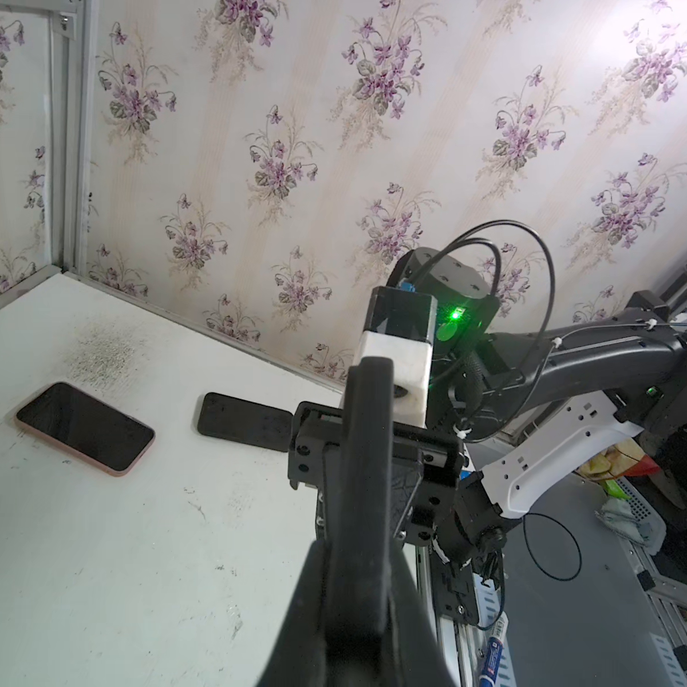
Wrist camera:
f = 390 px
Q1. How long is it, the pink case?
A1. Approx. 152mm

